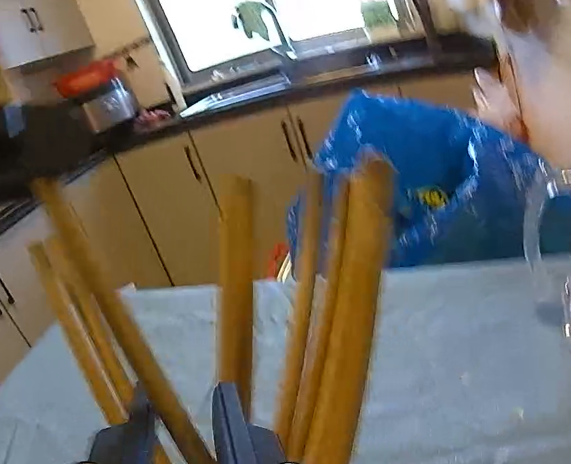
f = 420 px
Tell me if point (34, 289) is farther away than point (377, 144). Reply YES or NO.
YES
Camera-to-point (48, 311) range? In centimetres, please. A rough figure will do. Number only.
113
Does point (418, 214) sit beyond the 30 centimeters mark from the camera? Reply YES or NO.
YES
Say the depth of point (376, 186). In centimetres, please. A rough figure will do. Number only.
12
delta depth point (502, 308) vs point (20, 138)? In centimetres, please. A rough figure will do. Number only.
26
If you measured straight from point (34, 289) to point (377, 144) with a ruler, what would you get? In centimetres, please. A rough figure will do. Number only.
106
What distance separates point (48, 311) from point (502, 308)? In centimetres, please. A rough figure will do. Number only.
124
